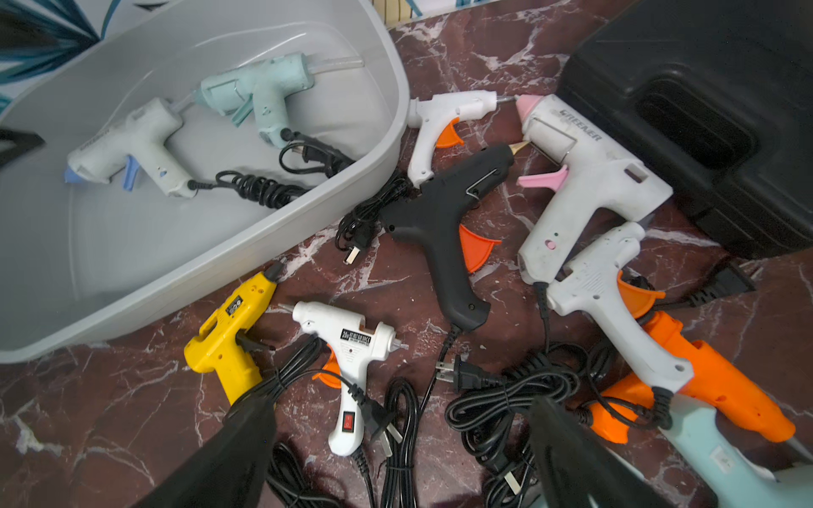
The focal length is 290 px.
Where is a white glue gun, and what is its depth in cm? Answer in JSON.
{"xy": [131, 140], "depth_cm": 36.8}
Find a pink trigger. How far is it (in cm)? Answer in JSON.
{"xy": [548, 180], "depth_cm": 27.9}
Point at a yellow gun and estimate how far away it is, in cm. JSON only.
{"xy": [213, 352], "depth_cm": 28.6}
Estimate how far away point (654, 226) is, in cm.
27.4
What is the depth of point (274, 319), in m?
0.313
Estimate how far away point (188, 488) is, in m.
0.061
